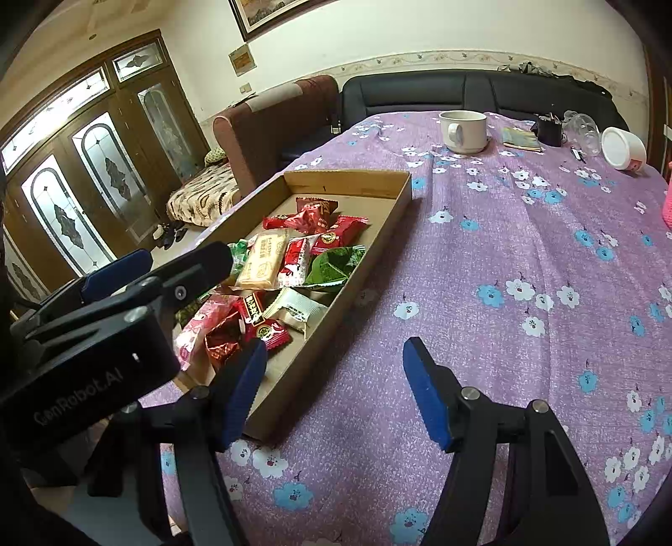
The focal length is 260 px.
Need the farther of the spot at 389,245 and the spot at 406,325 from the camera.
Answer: spot at 389,245
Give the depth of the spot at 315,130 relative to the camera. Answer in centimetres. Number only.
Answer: 150.7
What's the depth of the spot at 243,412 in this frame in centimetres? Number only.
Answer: 7.9
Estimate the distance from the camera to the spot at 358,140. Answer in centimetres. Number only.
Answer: 50.1
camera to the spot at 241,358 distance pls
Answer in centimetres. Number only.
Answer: 9.5
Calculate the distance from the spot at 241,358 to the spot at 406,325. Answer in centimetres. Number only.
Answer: 12.5
